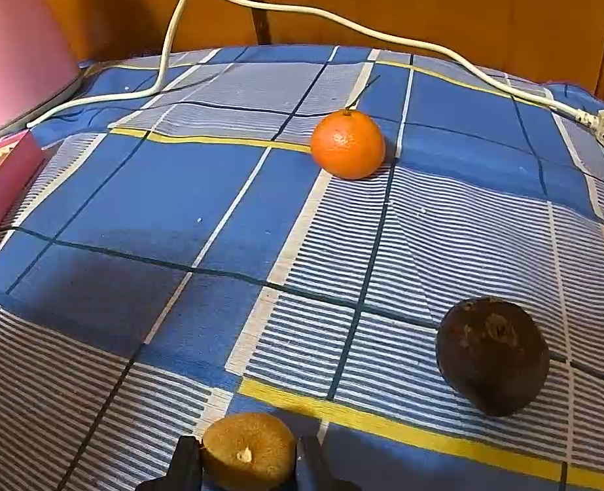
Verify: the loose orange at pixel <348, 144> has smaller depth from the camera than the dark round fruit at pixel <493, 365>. no
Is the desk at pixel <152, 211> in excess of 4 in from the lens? yes
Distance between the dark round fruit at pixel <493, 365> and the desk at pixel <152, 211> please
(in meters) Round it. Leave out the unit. 0.18
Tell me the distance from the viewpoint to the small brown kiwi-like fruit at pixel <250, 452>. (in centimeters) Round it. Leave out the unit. 10
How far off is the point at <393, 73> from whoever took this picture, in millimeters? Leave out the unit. 321
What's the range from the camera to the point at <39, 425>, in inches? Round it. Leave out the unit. 5
